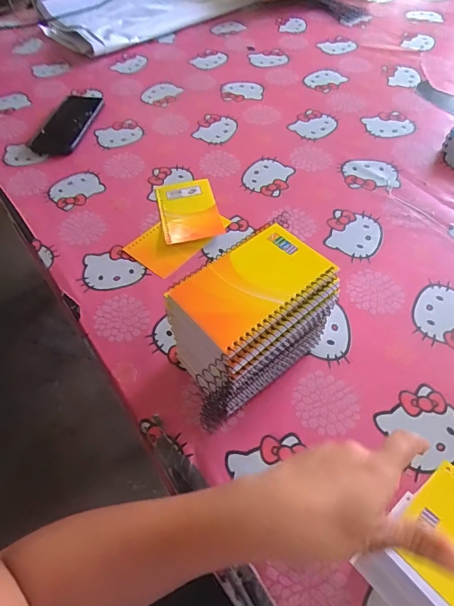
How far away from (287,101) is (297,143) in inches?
5.22

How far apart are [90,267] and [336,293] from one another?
1.042 feet

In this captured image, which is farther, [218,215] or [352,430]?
[218,215]

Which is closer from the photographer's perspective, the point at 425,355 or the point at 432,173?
the point at 425,355

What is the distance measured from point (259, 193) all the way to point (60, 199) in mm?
294

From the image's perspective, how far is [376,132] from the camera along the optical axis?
2.221 ft

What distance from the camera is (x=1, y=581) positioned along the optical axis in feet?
0.825

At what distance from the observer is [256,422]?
39.7 centimetres

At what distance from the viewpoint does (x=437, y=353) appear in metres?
0.437

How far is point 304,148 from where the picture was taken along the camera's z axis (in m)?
0.661

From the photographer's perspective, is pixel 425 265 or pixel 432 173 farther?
pixel 432 173

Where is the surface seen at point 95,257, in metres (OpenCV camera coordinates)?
(-0.173, -0.059, 0.536)

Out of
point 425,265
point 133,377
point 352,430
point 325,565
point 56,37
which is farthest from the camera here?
point 56,37

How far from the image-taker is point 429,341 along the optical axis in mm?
446

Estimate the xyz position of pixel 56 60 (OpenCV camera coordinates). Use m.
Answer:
(-0.363, -0.515, 0.869)

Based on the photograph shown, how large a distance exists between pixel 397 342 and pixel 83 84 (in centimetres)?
75.4

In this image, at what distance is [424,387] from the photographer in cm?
41.5

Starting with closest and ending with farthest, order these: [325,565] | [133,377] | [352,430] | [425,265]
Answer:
[325,565], [352,430], [133,377], [425,265]

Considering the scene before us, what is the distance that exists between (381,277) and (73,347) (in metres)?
1.153

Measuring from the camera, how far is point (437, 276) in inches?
19.58

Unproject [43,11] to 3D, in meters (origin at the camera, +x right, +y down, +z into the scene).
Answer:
(-0.443, -0.707, 0.990)

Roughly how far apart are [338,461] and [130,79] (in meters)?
0.814

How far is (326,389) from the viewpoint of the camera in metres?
0.418
